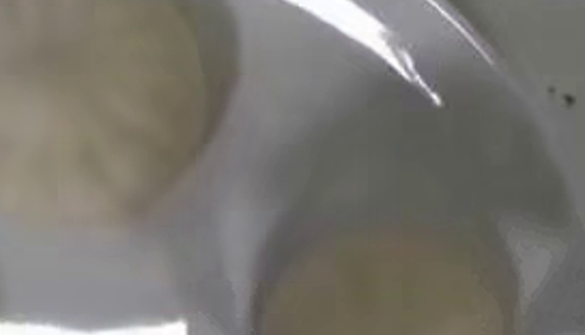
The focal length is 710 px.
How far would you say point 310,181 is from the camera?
234 millimetres

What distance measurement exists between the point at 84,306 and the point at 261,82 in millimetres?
93

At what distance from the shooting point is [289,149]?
9.17 inches

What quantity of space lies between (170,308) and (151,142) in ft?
0.183

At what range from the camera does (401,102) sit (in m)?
0.228

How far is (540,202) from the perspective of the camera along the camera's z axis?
226 mm

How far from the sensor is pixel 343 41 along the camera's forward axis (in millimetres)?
224

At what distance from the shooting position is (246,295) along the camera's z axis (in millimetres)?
235

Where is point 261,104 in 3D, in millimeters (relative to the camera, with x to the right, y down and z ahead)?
(-10, -20, 231)

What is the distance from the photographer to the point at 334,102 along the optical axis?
230mm

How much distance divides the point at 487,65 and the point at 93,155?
0.410 ft

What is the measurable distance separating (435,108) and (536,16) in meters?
0.052

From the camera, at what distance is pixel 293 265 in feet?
0.806

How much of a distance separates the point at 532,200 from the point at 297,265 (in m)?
0.082

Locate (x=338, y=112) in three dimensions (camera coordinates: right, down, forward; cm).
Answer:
(1.5, -1.8, 23.0)

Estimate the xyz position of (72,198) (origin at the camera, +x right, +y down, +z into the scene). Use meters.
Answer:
(-0.067, 0.010, 0.222)

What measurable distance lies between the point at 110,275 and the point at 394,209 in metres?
0.096

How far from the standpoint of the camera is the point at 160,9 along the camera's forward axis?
0.223 metres
